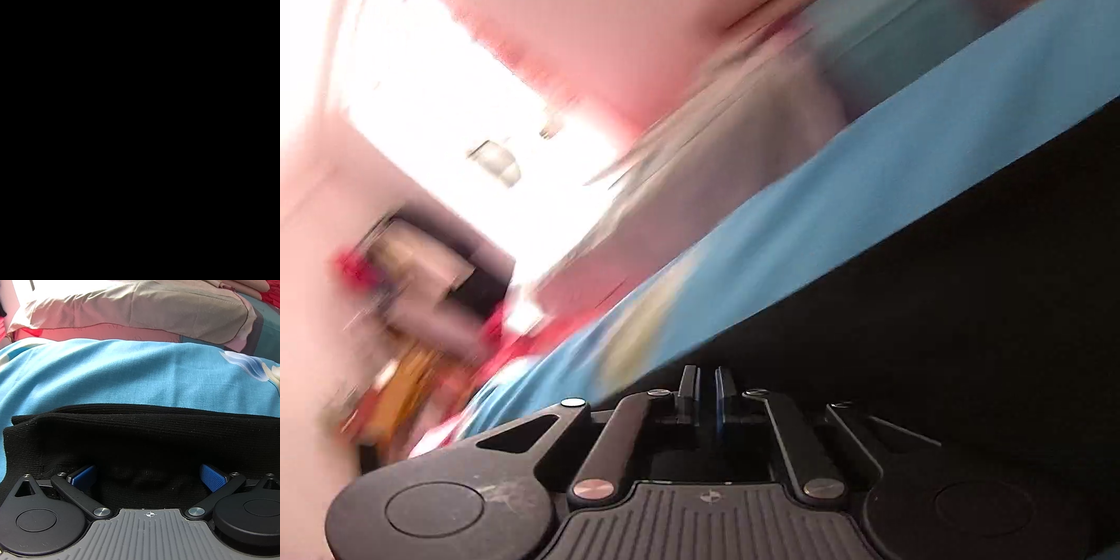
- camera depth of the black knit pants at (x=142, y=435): 12.4 centimeters
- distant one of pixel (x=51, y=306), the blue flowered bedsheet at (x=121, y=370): pixel (x=51, y=306)
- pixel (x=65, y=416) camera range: 12.6 centimeters
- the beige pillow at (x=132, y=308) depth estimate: 47.1 centimeters
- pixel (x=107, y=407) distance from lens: 15.5 centimeters
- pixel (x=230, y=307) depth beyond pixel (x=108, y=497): 28.5 centimeters
